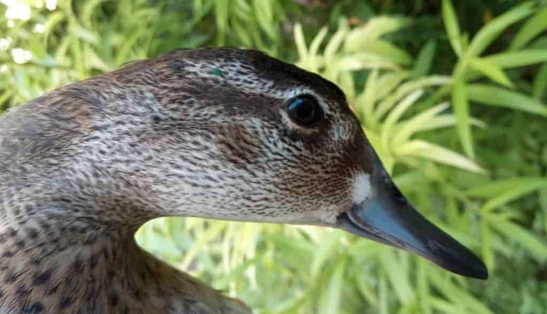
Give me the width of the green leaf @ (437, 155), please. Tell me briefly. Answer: Something like 1.1 cm.
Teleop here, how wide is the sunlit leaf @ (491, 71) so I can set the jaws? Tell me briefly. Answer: Maybe 1.0 cm.
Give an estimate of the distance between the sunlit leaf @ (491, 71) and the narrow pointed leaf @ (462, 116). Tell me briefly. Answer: I'd say 3.6 cm.
